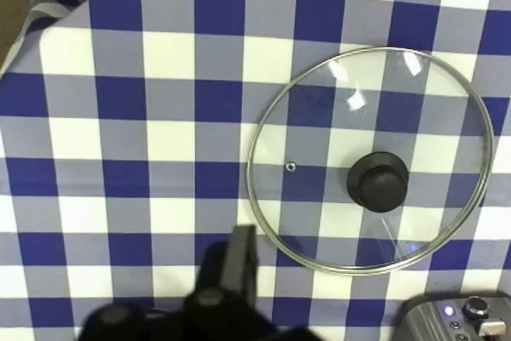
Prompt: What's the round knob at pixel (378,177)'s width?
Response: Close to 5.9 centimeters.

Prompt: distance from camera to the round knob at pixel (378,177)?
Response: Its depth is about 50.7 centimeters.

